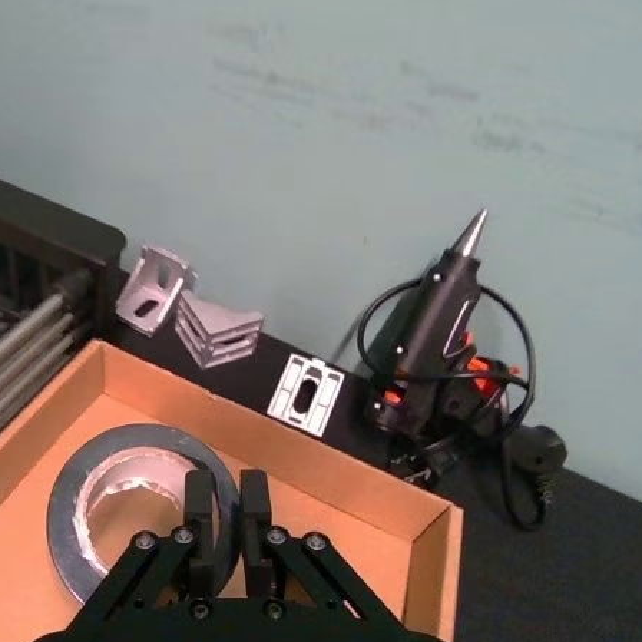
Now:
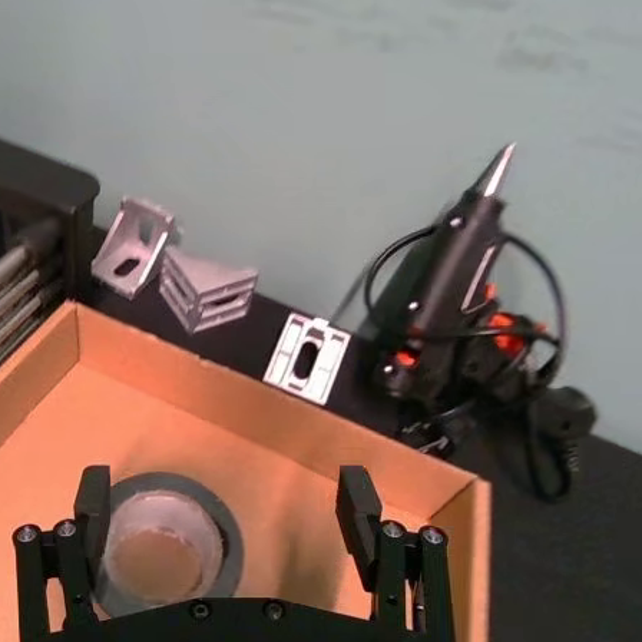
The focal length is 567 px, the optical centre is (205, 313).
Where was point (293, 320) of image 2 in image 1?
[293, 359]
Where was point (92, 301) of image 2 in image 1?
[115, 339]
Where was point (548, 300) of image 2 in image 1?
[519, 347]
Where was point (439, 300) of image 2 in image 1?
[422, 345]
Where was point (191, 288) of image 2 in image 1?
[203, 329]
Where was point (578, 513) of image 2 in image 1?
[549, 541]
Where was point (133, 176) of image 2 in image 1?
[154, 227]
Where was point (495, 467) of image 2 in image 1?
[476, 497]
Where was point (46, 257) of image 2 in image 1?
[79, 302]
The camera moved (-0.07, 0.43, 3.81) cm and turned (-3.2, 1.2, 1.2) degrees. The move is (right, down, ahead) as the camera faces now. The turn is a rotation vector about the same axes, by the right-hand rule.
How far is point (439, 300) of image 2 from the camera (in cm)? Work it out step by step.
Same point in image 1: (422, 345)
Lens distortion: small
With the camera's turn undone = (422, 345) rotated by (3.2, -1.2, -1.2) degrees = (408, 309)
Shift in x = 408 - 439 = -31 px
Pixels from centre = 408 - 205 = 203 px
Depth = (focal length * move right - pixels from centre * move ahead) / shift = (567 * (-0.07) - 203 * 3.81) / (-31) = (-39.69 - 773.43) / (-31) = -813.12 / (-31) = 26.2 cm
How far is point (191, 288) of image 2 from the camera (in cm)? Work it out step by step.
Same point in image 1: (203, 329)
Lens distortion: small
With the camera's turn undone = (203, 329) rotated by (3.2, -1.2, -1.2) degrees = (191, 297)
Shift in y = 297 - 288 = 9 px, too small to triangulate
Depth by eye: about 30.7 cm
